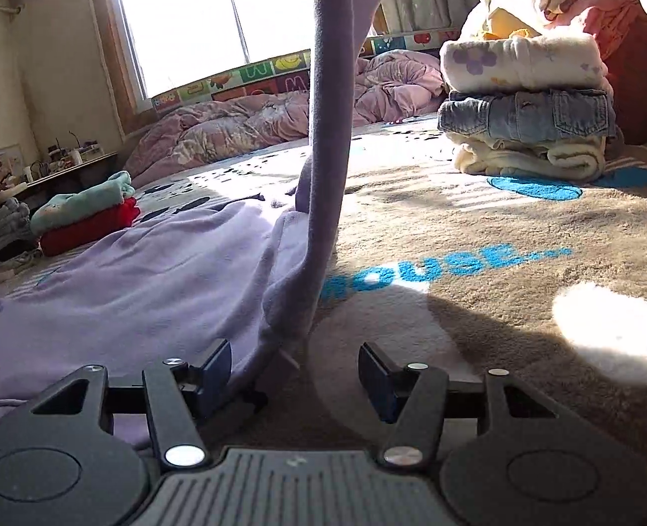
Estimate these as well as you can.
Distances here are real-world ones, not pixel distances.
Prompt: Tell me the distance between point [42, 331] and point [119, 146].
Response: 203.9 cm

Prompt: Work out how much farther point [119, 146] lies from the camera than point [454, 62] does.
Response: 149.3 cm

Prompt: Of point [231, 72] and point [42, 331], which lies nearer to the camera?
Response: Point [42, 331]

